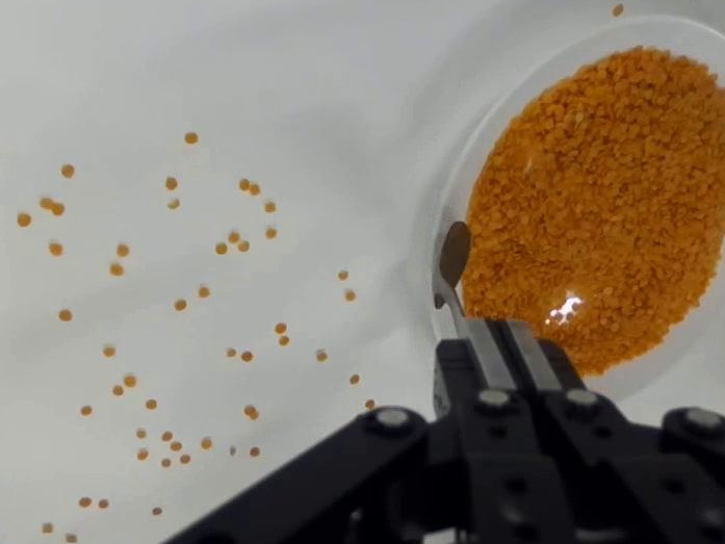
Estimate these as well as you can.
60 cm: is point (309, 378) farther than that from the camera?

No.

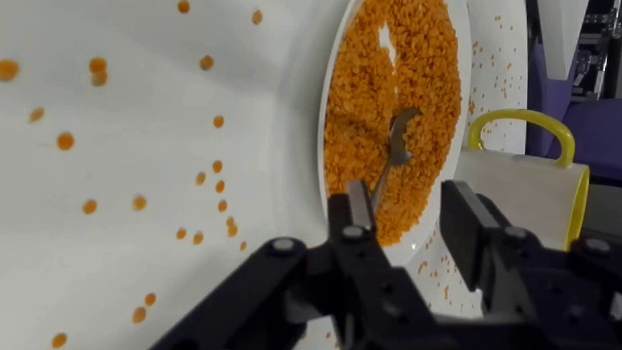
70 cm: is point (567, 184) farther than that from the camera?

No.

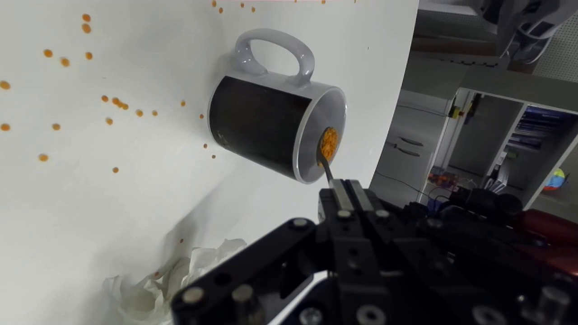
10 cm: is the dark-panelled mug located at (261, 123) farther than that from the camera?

Yes.

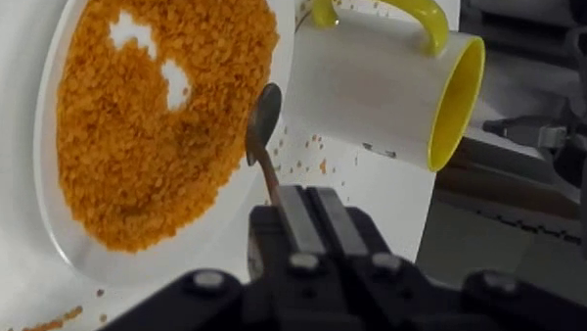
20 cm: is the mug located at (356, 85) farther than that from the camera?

Yes.

